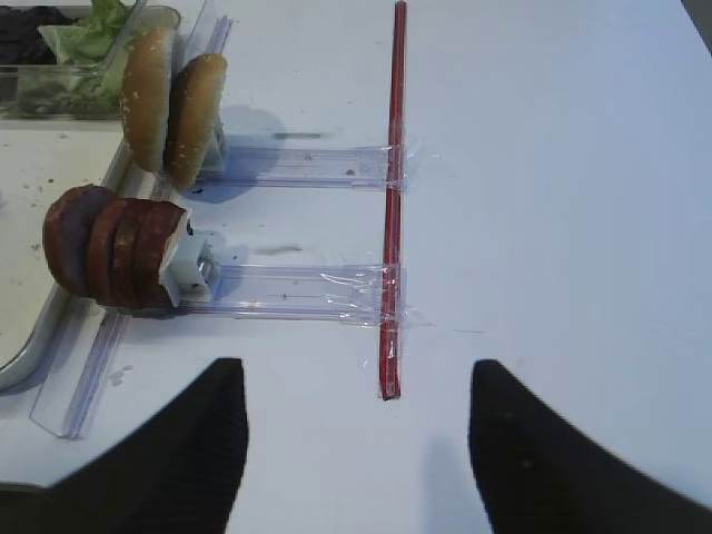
<question>What's the distance between pixel (105,30) and the red straw seen at (392,189)?</question>
<answer>24.9 centimetres</answer>
<question>Is the red straw seen at (392,189) in front of pixel (358,413), as seen from the camera?</question>
<answer>no</answer>
<question>What's the range from the camera to pixel (373,210)?</question>
<answer>35.6 centimetres</answer>
<question>Quick one: depth of pixel (398,427)?</question>
<answer>27.2 centimetres</answer>
<question>Identify the one closer to the camera: pixel (285,240) or pixel (105,30).</question>
<answer>pixel (285,240)</answer>
<question>Pixel (381,247) or pixel (176,507), farther from camera?</question>
<answer>pixel (381,247)</answer>
